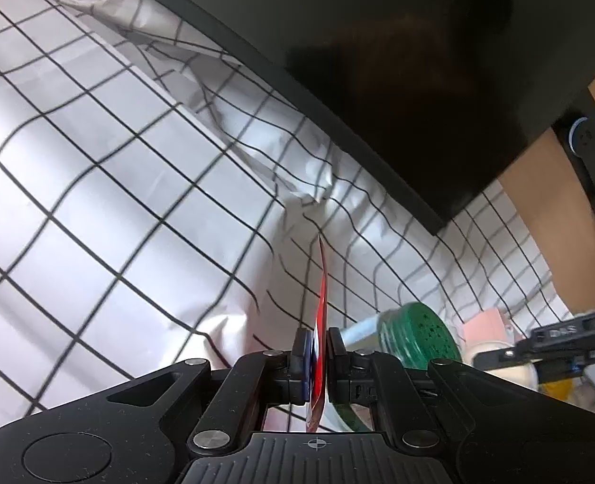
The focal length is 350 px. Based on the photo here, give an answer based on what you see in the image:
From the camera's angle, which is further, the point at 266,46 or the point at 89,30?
the point at 266,46

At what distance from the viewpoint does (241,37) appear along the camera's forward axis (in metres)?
0.261

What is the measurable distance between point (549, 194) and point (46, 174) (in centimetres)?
60.4

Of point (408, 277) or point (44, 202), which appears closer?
point (44, 202)

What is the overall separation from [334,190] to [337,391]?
29.7cm

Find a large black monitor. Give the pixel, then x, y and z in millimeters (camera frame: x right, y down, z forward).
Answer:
(410, 55), at (92, -157, 257)

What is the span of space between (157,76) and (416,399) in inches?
11.82

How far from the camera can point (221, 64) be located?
0.341 meters

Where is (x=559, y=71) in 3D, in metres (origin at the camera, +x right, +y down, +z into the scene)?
(0.249, -0.168, 0.243)

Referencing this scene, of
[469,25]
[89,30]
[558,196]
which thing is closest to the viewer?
[89,30]

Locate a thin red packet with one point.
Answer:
(322, 297)

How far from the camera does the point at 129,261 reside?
0.155 metres

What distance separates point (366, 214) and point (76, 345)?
326mm

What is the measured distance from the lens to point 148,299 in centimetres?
15.8

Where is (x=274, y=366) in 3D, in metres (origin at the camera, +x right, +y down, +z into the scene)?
(-0.007, 0.036, 0.099)

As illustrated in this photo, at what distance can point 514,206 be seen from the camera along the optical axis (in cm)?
47.1

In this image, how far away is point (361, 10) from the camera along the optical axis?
0.242 metres

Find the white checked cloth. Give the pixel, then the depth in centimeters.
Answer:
[77,173], 14.7 centimeters

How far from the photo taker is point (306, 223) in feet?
1.109

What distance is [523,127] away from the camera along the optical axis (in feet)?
0.908
